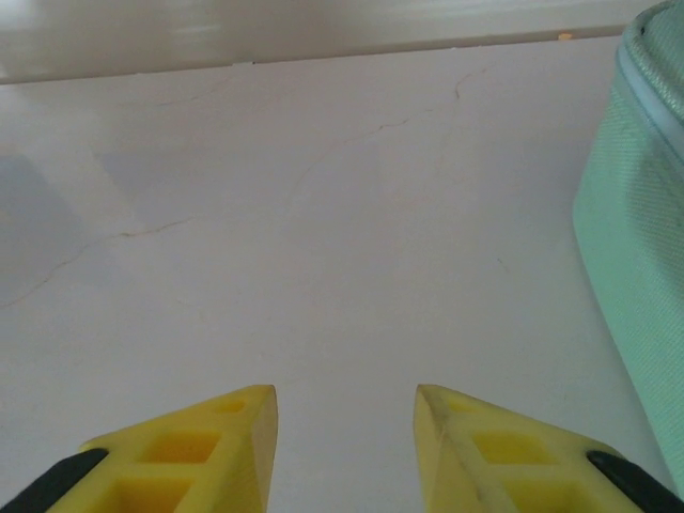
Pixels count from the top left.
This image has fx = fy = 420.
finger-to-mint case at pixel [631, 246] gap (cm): 12.5
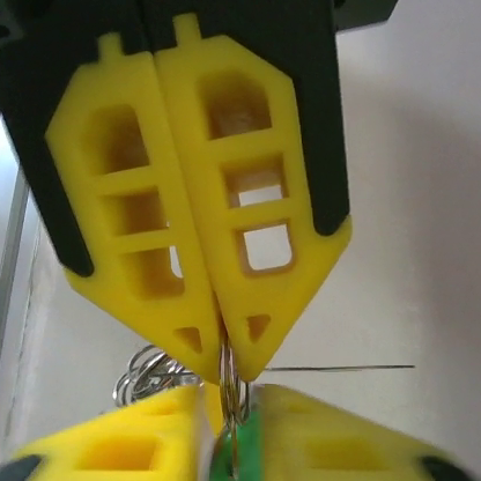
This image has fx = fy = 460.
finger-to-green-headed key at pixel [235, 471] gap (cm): 1.4
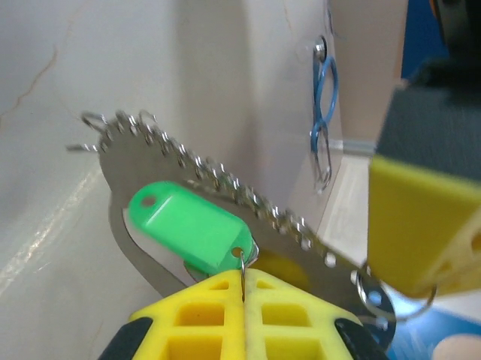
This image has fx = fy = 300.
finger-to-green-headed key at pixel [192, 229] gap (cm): 2.8
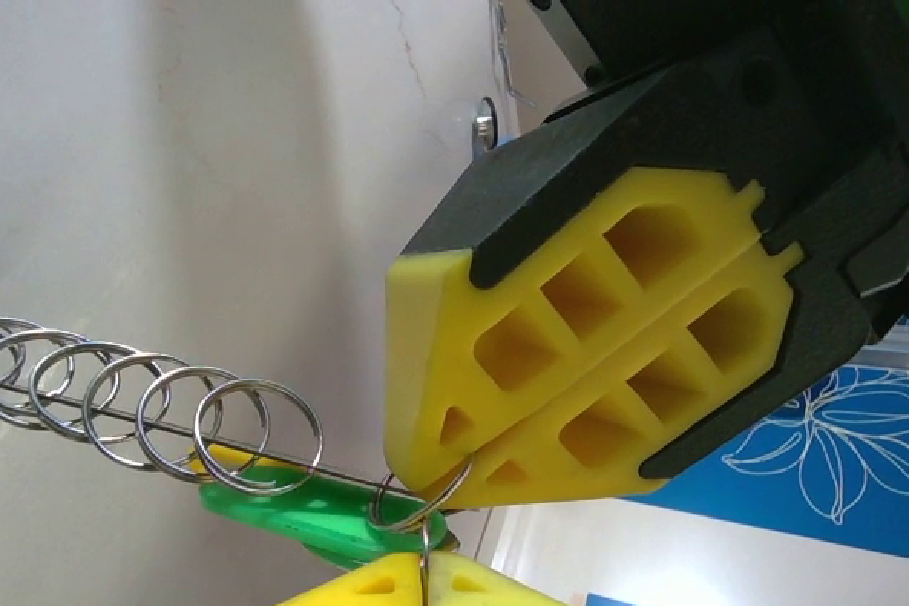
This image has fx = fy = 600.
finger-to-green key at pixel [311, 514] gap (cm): 2.5
